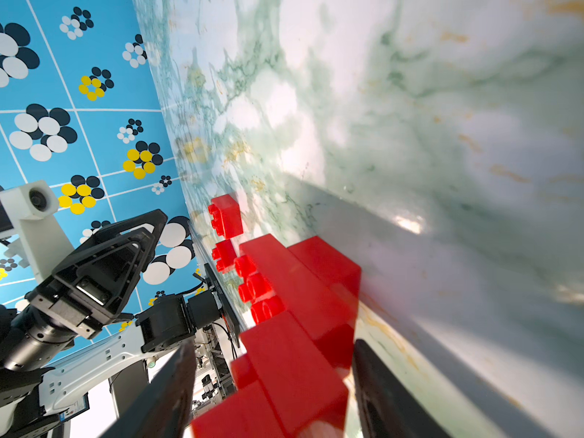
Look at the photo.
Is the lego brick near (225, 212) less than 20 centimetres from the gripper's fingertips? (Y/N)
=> Y
